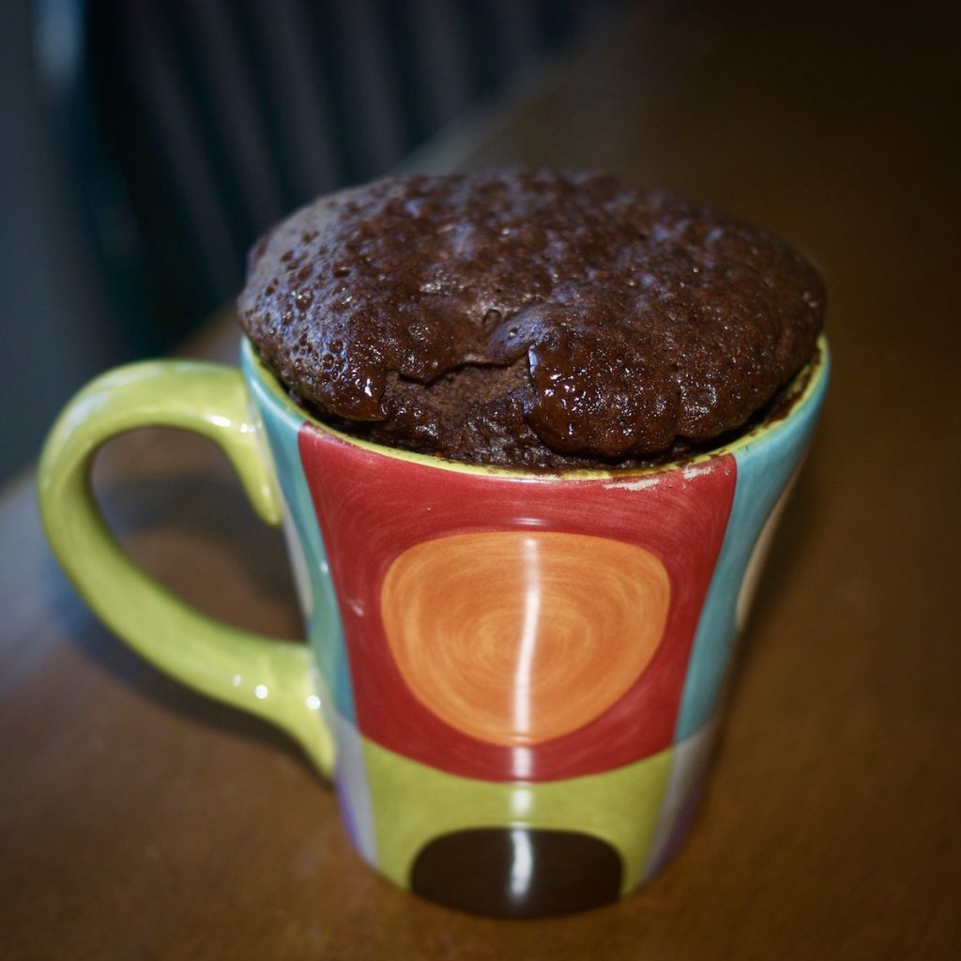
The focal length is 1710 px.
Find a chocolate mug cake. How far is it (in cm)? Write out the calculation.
Position in the image: (465, 564)
Edges: (425, 892), (541, 172)
Apparent span = sqrt((541 - 425)**2 + (892 - 172)**2) = 729 px
True span ~ 11.6 cm
Depth = focal length * true span / apparent span = 1710 * 11.6 / 729 = 27.2 cm
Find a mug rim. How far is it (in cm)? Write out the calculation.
Position in the image: (745, 439)
Edges: (259, 396), (788, 425)
Apparent span = sqrt((788 - 259)**2 + (425 - 396)**2) = 530 px
True span ~ 8.1 cm
Depth = focal length * true span / apparent span = 1710 * 8.1 / 530 = 26.1 cm
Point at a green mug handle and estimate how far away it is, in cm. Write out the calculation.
Position in the image: (132, 588)
Edges: (104, 374), (328, 775)
Apparent span = sqrt((328 - 104)**2 + (775 - 374)**2) = 459 px
True span ~ 8.3 cm
Depth = focal length * true span / apparent span = 1710 * 8.3 / 459 = 30.9 cm
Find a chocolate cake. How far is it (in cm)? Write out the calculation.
Position in the image: (527, 320)
Edges: (239, 301), (816, 334)
Apparent span = sqrt((816 - 239)**2 + (334 - 301)**2) = 578 px
True span ~ 8.8 cm
Depth = focal length * true span / apparent span = 1710 * 8.8 / 578 = 26.0 cm
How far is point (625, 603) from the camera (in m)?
0.27
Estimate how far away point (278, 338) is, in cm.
26.2
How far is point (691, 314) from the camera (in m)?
0.26
